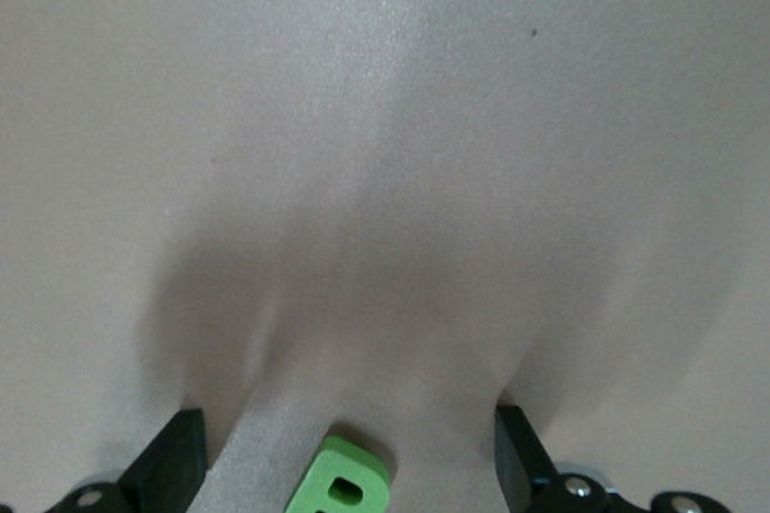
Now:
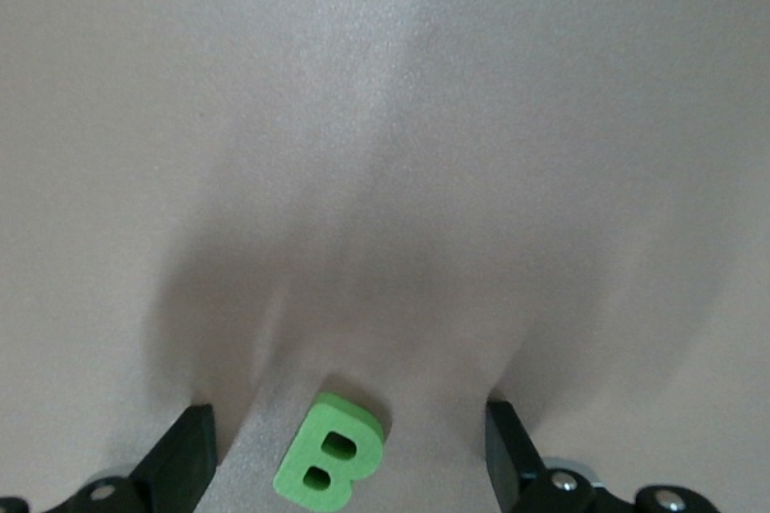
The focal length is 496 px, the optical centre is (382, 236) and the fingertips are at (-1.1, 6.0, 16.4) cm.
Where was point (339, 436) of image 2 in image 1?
[346, 482]
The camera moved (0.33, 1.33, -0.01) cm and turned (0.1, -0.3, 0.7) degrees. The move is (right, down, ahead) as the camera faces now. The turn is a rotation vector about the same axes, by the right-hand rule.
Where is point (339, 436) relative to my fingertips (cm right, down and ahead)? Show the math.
Same point in image 1: (346, 482)
Lens distortion: small
Without the rotation = (346, 482) rotated by (-0.1, 0.3, -0.7) degrees = (352, 483)
Parallax in y = 483 − 436 = 47 px
Pixels from centre = 483 − 236 = 247 px
Depth = (focal length × move down − pixels from centre × move ahead) ÷ parallax = (496 × 1.33 − 247 × (-0.01)) ÷ 47 = (659.68 − (-2.47)) ÷ 47 = 662.15 ÷ 47 = 14.1 cm
Right of the camera = (x − centre x) × depth ÷ focal length = (339 − 382) × 14.1 ÷ 496 = -1.2 cm
Down from the camera = (y − centre y) × depth ÷ focal length = (436 − 236) × 14.1 ÷ 496 = 5.7 cm
From the fingertips = (right, down, depth) − fingertips = (-1.2, 5.7, 14.1) − (-1.1, 6.0, 16.4) = (-0.1, -0.3, -2.3) cm
Between the fingers? yes
